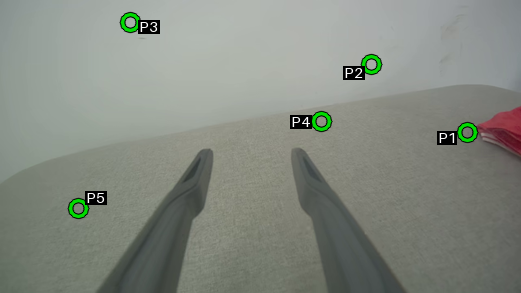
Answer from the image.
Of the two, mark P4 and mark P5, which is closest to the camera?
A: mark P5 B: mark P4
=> A
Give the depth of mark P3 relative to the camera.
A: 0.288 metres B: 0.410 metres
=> B
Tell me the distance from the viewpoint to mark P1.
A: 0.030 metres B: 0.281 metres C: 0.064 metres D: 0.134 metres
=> B
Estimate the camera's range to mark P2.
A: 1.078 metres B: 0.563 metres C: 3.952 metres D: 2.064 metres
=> B
